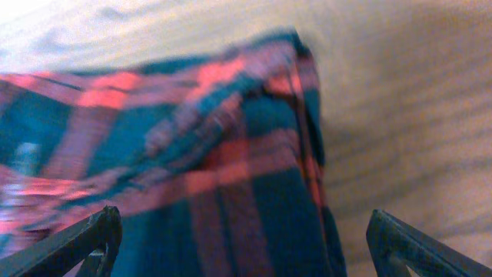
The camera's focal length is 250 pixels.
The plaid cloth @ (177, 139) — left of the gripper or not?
yes
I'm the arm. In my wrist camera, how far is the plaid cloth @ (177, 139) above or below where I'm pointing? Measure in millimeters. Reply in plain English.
Aligning the fingers with the plaid cloth @ (177, 139), as seen in the wrist camera, takes a vertical move of 16 mm up.
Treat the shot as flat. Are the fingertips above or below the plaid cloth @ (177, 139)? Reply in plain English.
The fingertips appear below the plaid cloth @ (177, 139) in the shot.
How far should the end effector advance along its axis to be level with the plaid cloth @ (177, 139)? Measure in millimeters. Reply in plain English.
In the gripper's forward direction, the gap from the tips to the plaid cloth @ (177, 139) measures 47 mm.
